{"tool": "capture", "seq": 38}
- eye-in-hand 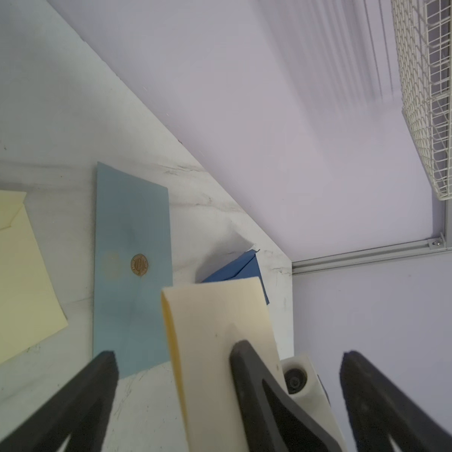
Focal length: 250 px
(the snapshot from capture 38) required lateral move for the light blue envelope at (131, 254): Left.
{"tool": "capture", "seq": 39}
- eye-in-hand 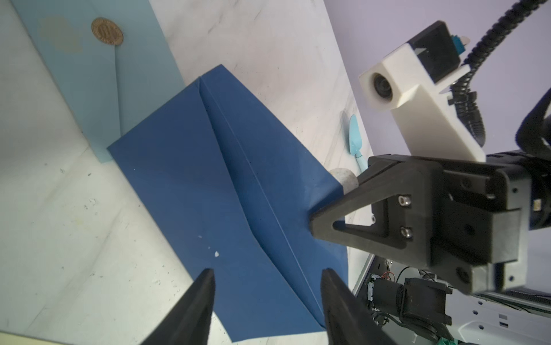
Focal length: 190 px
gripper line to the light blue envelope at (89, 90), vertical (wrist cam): 7 cm up.
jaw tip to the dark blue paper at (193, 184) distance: 9 cm.
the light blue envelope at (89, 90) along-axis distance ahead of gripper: 13 cm.
